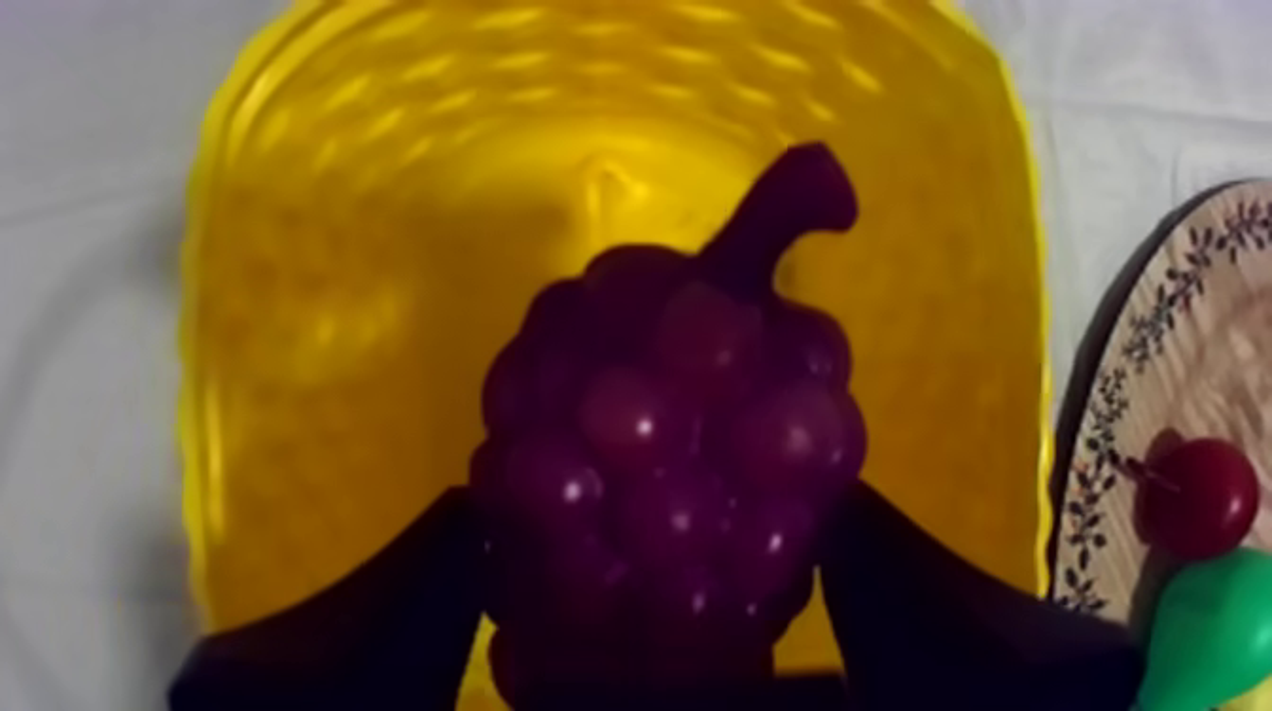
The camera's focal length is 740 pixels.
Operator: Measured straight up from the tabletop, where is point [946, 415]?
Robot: 7.3 centimeters
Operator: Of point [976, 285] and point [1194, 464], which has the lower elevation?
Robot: point [1194, 464]
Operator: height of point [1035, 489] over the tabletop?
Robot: 11.2 centimeters
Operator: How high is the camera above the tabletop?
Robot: 25.3 centimeters
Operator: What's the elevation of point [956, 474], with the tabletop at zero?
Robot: 7.9 centimeters
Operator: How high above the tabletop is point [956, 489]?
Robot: 7.8 centimeters
